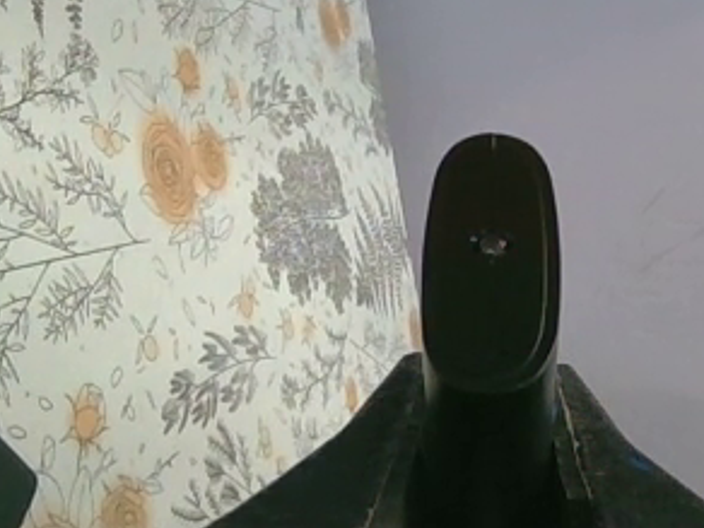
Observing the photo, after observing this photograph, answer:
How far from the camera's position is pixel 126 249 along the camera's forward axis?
1.160 ft

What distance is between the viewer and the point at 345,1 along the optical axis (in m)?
0.692

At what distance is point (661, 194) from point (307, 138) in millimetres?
325

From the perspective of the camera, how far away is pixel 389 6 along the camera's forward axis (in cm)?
79.2

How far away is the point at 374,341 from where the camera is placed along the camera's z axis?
2.038ft

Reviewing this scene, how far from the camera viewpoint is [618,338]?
75.1 cm

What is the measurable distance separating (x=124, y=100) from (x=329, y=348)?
0.211 meters

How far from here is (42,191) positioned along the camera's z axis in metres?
0.312

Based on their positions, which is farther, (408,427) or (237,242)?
(237,242)

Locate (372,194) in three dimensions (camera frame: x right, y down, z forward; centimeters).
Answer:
(1.6, -4.9, 67.2)

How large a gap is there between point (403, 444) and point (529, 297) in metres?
0.022

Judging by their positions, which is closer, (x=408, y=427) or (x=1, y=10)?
(x=408, y=427)

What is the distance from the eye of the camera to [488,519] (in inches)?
4.02

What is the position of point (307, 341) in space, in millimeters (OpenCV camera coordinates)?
(-22, 40, 505)

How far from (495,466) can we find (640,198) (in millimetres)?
682

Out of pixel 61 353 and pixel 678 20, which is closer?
pixel 61 353

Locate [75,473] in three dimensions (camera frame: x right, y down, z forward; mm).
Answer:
(-83, 64, 303)

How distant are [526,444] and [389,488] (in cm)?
1.5

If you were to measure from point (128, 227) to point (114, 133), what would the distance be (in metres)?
0.034

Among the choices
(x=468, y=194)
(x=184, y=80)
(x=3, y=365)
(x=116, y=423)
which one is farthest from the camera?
(x=184, y=80)

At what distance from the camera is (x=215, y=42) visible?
1.501 feet

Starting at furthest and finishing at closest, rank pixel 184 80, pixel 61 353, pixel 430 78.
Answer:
pixel 430 78
pixel 184 80
pixel 61 353

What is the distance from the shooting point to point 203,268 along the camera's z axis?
16.05 inches
